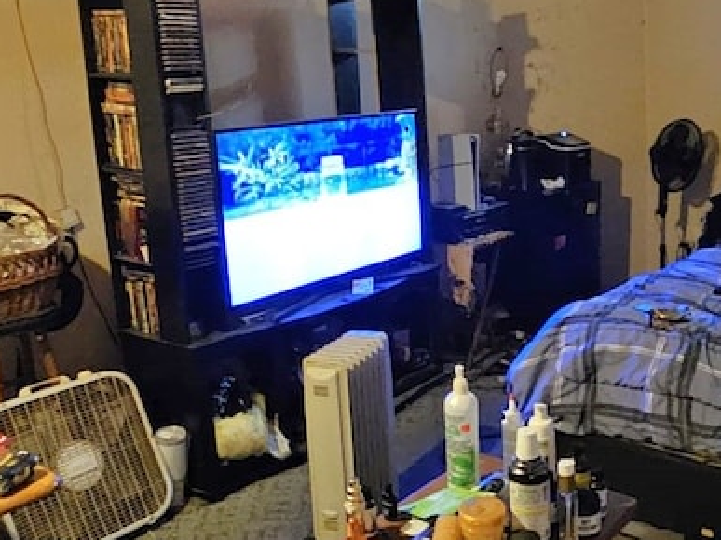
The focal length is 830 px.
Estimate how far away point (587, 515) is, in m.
1.56
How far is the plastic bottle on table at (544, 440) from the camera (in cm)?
162.9
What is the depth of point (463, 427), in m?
1.73
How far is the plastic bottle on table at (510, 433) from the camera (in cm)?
189.1
